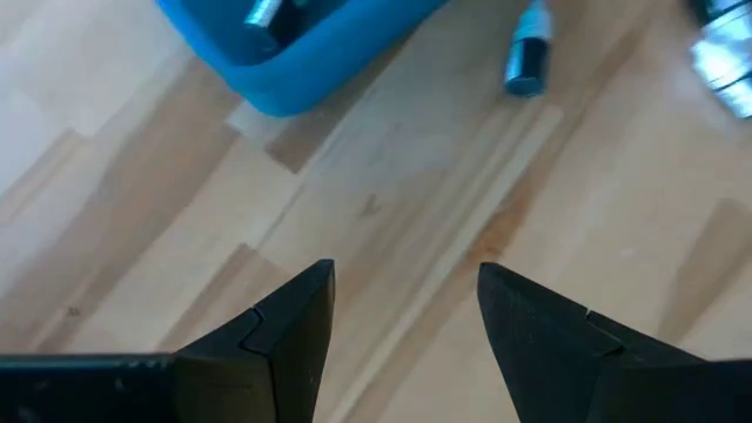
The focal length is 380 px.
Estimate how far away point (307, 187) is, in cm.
18.6
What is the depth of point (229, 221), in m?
0.181
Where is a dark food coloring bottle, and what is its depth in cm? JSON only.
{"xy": [525, 75], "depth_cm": 18.3}
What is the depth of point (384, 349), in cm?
18.0
